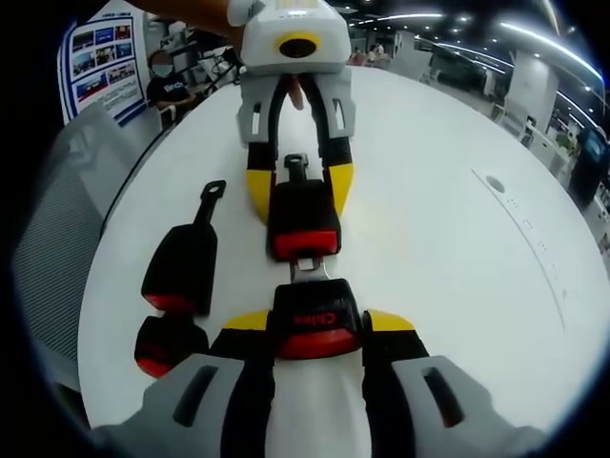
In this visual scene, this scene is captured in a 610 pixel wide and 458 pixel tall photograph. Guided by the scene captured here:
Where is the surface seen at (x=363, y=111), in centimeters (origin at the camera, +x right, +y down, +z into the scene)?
(11.4, -25.2, 38.3)

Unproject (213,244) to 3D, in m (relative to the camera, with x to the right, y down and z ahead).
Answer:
(-0.081, 0.016, 0.154)

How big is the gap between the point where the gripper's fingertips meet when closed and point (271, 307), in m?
0.033

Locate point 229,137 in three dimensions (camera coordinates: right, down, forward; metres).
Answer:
(-0.147, -0.156, 0.315)

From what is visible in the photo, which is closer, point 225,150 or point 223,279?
point 223,279

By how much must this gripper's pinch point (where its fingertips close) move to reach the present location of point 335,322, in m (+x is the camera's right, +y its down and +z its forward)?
(0.009, -0.009, -0.024)

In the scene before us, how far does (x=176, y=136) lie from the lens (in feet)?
1.180

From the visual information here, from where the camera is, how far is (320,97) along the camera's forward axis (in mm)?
139

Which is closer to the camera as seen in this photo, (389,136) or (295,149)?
(295,149)

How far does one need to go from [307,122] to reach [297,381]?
0.373 meters

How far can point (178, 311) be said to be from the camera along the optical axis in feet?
0.356

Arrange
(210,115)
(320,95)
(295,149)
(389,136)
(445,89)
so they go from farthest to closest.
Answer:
(445,89) → (210,115) → (389,136) → (295,149) → (320,95)

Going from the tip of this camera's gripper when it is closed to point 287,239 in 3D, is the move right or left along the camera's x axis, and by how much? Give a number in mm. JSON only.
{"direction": "left", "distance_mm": 21}

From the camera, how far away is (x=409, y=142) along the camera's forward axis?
0.959ft

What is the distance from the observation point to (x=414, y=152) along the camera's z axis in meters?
0.272

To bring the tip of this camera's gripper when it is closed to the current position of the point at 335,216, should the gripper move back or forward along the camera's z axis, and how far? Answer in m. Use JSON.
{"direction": "forward", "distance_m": 0.023}

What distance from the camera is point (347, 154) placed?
158 mm

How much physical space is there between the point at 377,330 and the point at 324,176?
0.416ft

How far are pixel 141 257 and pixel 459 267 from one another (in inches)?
12.43

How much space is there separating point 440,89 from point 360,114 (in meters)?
4.297

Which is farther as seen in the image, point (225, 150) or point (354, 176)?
point (225, 150)

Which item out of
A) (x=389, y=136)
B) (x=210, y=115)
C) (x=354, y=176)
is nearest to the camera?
(x=354, y=176)

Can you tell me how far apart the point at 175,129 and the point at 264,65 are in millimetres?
474

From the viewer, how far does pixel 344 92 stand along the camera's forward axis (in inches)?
5.36

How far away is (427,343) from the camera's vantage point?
0.352ft

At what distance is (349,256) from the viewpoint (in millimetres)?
159

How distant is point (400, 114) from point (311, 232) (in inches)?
16.10
